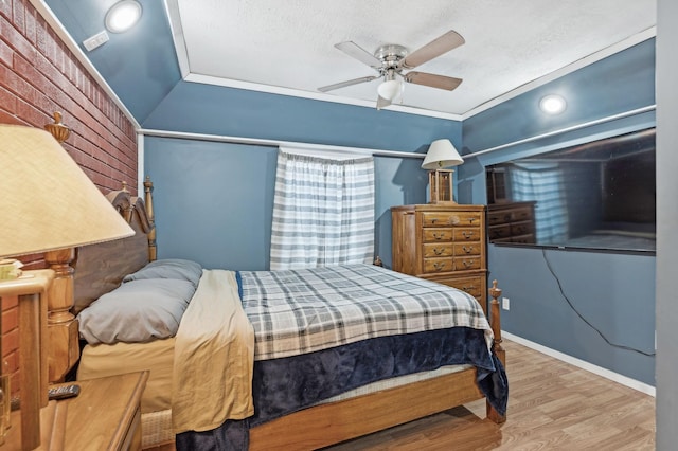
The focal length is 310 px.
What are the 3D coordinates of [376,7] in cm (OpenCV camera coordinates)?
(24, -138, 198)

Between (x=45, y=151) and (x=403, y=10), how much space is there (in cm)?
211

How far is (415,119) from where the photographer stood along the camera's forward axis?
3791 mm

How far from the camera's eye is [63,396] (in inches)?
36.6

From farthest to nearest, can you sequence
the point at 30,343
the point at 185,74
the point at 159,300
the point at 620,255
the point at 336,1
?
1. the point at 185,74
2. the point at 620,255
3. the point at 336,1
4. the point at 159,300
5. the point at 30,343

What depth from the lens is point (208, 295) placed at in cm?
188

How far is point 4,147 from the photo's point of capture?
0.54m

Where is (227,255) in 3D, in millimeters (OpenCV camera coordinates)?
(-1110, 300, 3111)

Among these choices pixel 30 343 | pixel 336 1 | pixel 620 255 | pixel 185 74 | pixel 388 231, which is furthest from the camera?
pixel 388 231

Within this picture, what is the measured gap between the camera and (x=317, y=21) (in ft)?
6.98

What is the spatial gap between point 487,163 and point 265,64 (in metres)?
2.60

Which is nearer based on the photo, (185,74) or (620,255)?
(620,255)

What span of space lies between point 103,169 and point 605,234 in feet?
12.0

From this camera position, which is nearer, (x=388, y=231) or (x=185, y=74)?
(x=185, y=74)

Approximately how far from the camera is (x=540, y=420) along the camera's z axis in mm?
1963

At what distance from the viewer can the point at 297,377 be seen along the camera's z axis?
1.49 metres

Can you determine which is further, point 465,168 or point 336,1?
point 465,168

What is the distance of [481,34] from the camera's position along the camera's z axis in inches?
89.3

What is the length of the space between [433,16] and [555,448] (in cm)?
269

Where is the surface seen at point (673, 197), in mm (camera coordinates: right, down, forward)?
(844, -71, 791)

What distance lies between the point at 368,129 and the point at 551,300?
8.28 feet

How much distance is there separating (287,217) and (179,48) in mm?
1669

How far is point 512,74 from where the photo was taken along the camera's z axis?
288 cm
